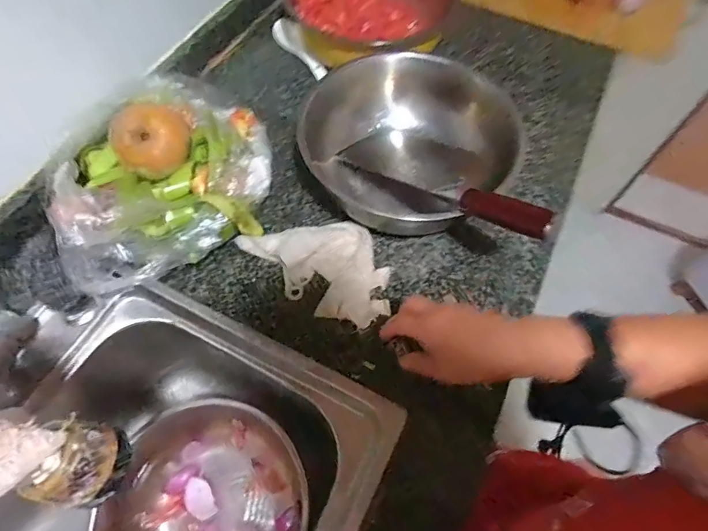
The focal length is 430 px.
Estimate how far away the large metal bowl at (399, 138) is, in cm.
53.7
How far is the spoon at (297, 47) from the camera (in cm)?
66.9
